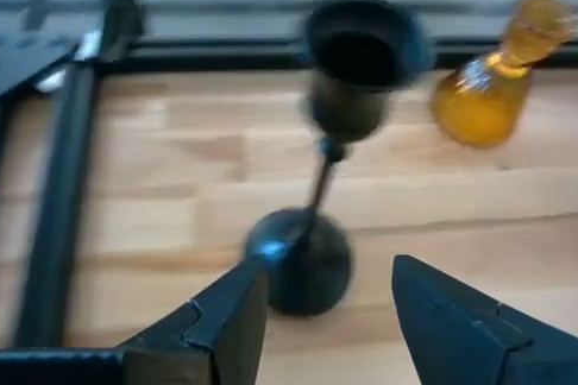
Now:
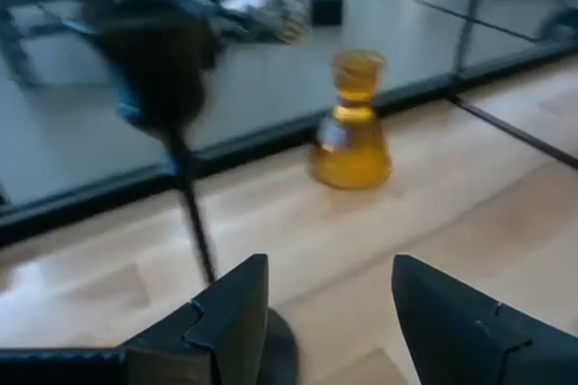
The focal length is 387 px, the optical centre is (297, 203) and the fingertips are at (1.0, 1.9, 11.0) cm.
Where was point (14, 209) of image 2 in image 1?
[154, 43]
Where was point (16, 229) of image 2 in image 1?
[151, 63]
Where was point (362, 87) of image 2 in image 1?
[533, 47]
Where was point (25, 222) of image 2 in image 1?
[161, 60]
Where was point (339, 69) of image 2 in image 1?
[522, 23]
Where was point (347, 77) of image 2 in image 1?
[525, 33]
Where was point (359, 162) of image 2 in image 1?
[485, 118]
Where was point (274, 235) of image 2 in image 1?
[365, 159]
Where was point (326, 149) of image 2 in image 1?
[458, 89]
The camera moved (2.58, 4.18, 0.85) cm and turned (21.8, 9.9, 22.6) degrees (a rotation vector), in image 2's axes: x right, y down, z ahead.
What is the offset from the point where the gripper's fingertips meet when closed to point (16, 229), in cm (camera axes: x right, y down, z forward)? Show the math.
In image 1: (151, 63)
Lens distortion: small
Without the rotation = (151, 63) rotated by (-21.8, -9.9, -22.6) degrees = (59, 290)
Shift in y = 290 - 229 = 61 px
Pixels from centre = 290 - 203 = 87 px
Depth = (focal length × move down - pixels from centre × move ahead) / shift = (387 × 4.18 - 87 × 0.85) / 61 = (1617.66 - 73.95) / 61 = 1543.71 / 61 = 25.3 cm
Right of the camera ≈ -18.6 cm
Down from the camera ≈ 1.8 cm
From the fingertips = (right, down, depth) - fingertips = (-18.6, 1.8, 25.3) - (1.0, 1.9, 11.0) = (-19.6, -0.1, 14.3) cm
Is that point where the fingertips would close? no
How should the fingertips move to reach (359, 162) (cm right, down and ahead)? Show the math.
In image 1: (485, 118)
Lens distortion: small
Without the rotation = (485, 118) rotated by (-21.8, -9.9, -22.6) degrees = (389, 217)
Shift in y = 217 - 162 = 55 px
Pixels from centre = 217 - 203 = 14 px
Depth = (focal length × move down - pixels from centre × move ahead) / shift = (387 × 4.18 - 14 × 0.85) / 55 = (1617.66 - 11.9) / 55 = 1605.76 / 55 = 29.2 cm
Right of the camera = (x - centre x) × depth / focal length = (359 - 297) × 29.2 / 387 = 4.7 cm
Down from the camera = (y - centre y) × depth / focal length = (162 - 203) × 29.2 / 387 = -3.1 cm
From the fingertips = (right, down, depth) - fingertips = (4.7, -3.1, 29.2) - (1.0, 1.9, 11.0) = (3.7, -5.0, 18.2) cm
Is that point where the fingertips would close? no
